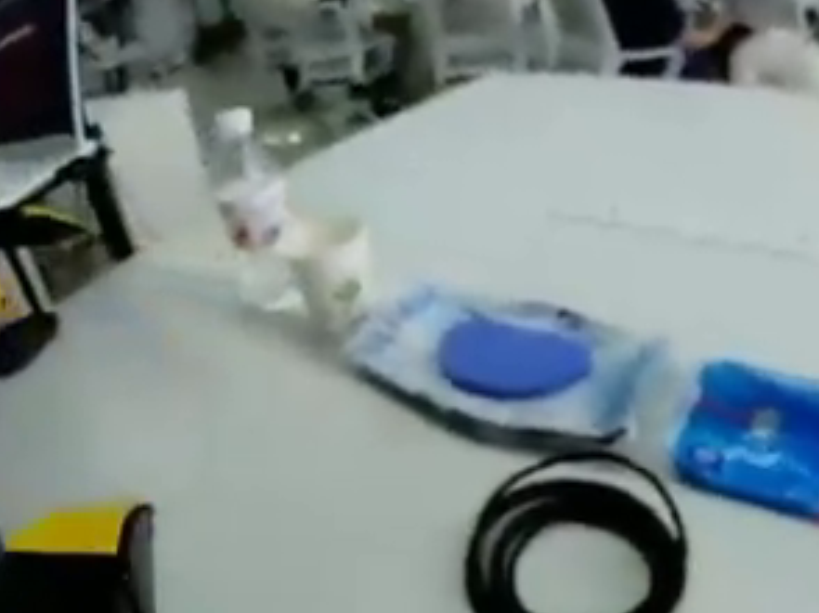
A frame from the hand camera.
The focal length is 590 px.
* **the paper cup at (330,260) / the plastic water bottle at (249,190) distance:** 104 mm
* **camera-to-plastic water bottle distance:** 452 mm
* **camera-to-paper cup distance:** 415 mm
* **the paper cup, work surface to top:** 81 mm
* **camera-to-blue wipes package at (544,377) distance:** 367 mm
